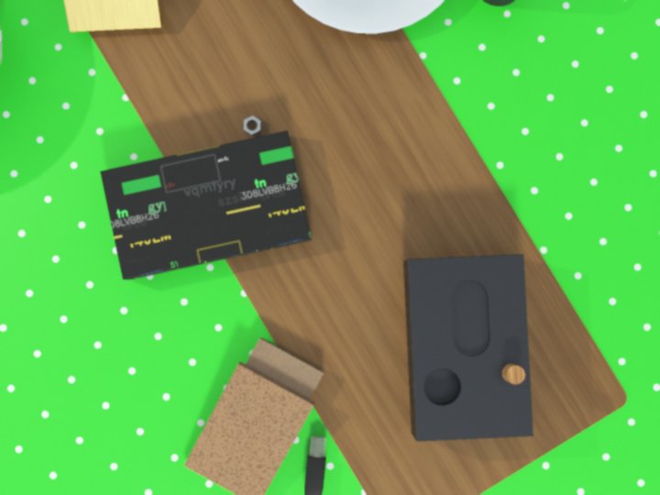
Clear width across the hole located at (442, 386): 2.7 centimeters
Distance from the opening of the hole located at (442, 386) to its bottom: 1.7 centimeters
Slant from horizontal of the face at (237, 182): 0°
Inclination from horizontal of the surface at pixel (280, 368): 0°
